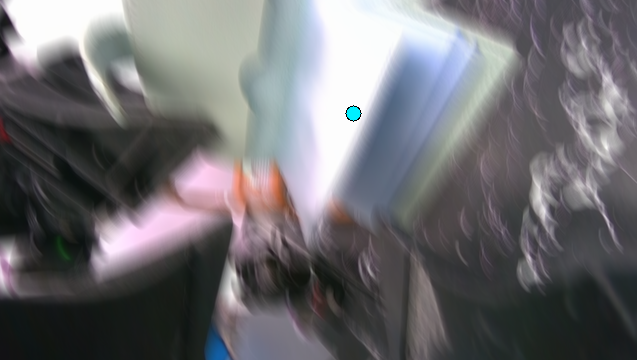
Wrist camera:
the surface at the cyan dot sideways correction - 21 mm to the right
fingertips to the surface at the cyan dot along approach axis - 14 mm
